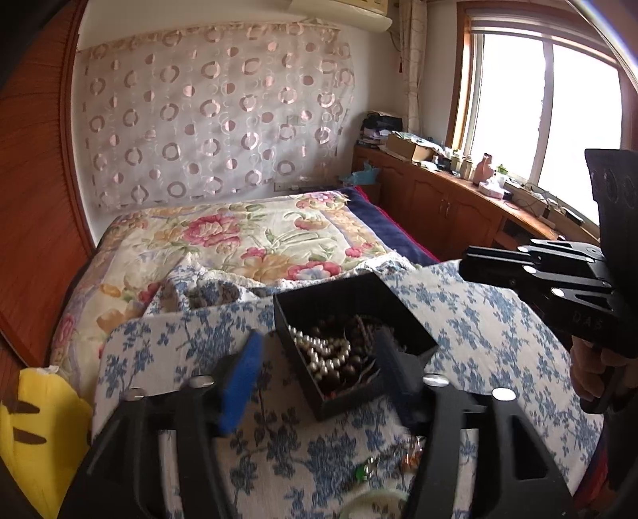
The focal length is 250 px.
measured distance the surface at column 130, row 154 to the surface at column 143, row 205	45 cm
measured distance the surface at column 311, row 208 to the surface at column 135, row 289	93 cm
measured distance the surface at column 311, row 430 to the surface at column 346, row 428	3 cm
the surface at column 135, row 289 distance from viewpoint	65 cm
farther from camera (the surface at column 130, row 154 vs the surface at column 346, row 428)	The surface at column 130, row 154
